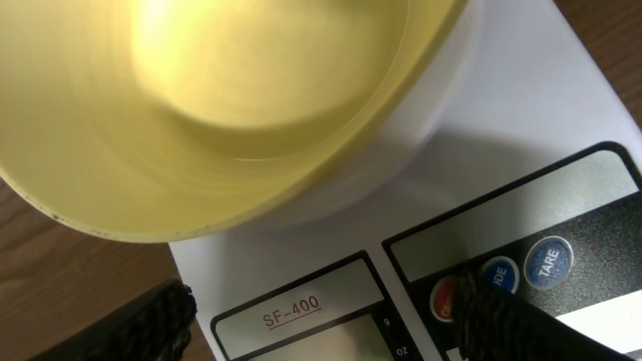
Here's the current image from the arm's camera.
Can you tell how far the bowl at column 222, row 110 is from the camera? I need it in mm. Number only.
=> 102
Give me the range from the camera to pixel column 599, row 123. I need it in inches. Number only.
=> 3.4
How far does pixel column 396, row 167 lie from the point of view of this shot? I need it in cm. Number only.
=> 10.2
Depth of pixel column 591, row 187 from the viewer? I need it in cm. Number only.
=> 8.7
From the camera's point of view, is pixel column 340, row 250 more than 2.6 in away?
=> Yes
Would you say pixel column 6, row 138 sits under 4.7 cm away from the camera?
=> No
